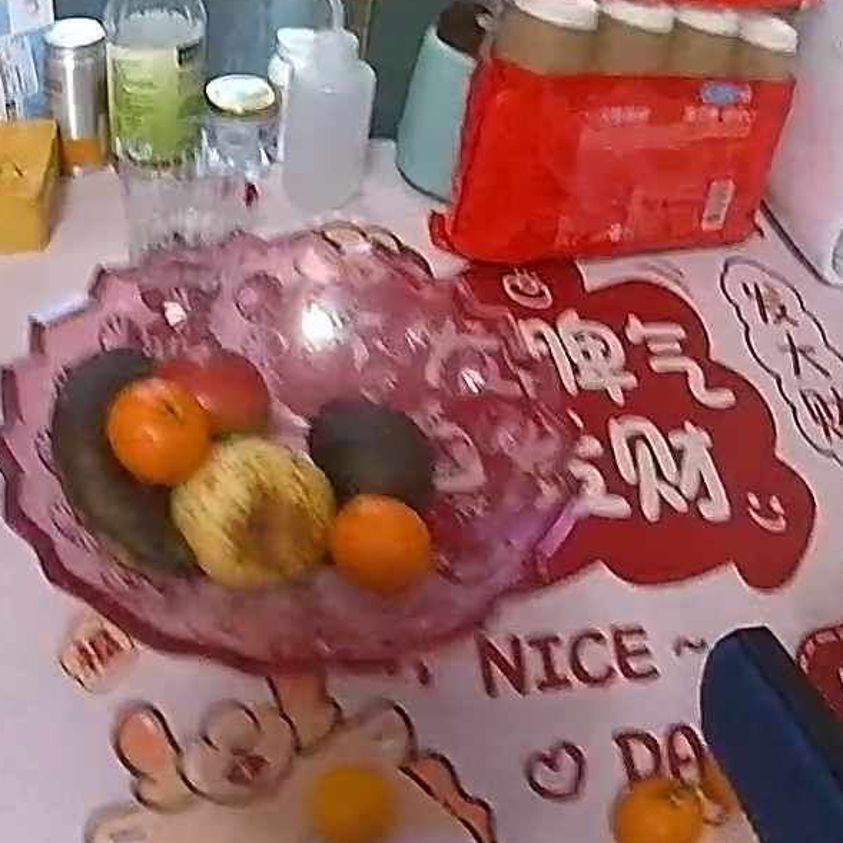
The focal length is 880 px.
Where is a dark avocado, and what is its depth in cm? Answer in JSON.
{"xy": [369, 452], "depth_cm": 41.1}
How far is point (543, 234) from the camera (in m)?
0.593
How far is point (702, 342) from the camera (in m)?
0.582
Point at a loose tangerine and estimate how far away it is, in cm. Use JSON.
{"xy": [656, 817], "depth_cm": 31.6}
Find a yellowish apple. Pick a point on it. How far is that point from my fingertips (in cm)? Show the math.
Where the fingertips would meet: pixel (329, 618), depth ~ 13.1 cm
Yellowish apple: pixel (255, 510), depth ~ 37.3 cm
Ahead = object depth - fingertip depth = 37.3 - 13.1 = 24.2 cm
Right of the fingertips ~ -3.2 cm
Down from the fingertips ~ 1.7 cm
Total distance = sqrt(ahead**2 + right**2 + down**2) = sqrt(24.2**2 + (-3.2)**2 + 1.7**2) = 24.5 cm
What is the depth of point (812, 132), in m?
0.616
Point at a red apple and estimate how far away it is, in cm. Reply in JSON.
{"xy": [219, 388], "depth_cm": 41.8}
